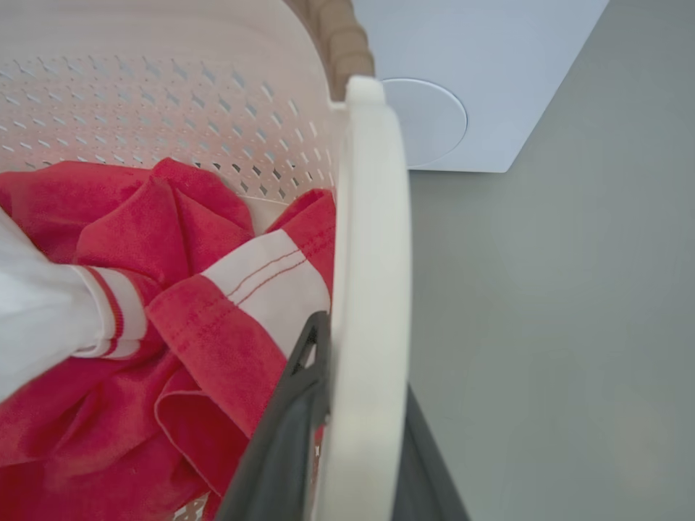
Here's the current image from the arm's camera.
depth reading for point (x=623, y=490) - 263 millimeters
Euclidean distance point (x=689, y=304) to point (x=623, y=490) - 172 millimeters
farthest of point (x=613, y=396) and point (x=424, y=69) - Point (x=613, y=396)
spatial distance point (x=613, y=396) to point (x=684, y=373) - 62 millimeters
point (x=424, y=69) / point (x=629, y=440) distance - 331 millimeters
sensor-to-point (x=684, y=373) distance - 287 millimeters
